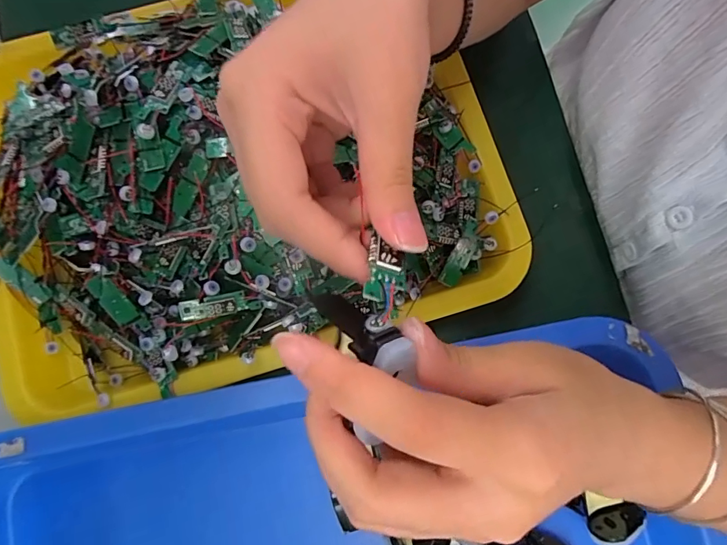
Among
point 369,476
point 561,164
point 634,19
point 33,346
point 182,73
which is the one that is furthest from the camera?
point 561,164

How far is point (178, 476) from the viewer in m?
0.291

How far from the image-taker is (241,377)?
269 millimetres

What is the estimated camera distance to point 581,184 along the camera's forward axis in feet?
1.041

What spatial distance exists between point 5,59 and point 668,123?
16.00 inches

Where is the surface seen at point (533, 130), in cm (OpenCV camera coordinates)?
(12.3, -10.2, 32.7)

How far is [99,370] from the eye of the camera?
29.3 centimetres

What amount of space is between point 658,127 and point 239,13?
24.5 cm

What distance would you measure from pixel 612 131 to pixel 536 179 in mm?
71

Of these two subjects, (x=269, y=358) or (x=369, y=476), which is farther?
(x=269, y=358)

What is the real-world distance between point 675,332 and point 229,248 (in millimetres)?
272

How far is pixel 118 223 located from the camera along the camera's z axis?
0.258m

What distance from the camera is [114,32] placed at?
0.927 feet

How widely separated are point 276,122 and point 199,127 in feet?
0.484

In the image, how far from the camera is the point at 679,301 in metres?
0.256

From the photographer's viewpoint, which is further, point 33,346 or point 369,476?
point 33,346

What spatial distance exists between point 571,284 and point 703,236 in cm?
9.6

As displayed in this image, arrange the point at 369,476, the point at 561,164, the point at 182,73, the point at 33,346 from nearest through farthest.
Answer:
the point at 369,476, the point at 182,73, the point at 33,346, the point at 561,164

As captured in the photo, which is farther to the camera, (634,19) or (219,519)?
(219,519)

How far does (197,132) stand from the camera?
0.829ft

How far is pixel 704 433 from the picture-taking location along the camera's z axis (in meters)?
0.185

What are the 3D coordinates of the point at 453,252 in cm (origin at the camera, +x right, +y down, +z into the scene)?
(5.5, -1.2, 27.4)

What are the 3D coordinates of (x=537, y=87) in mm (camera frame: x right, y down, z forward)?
(128, -136, 334)
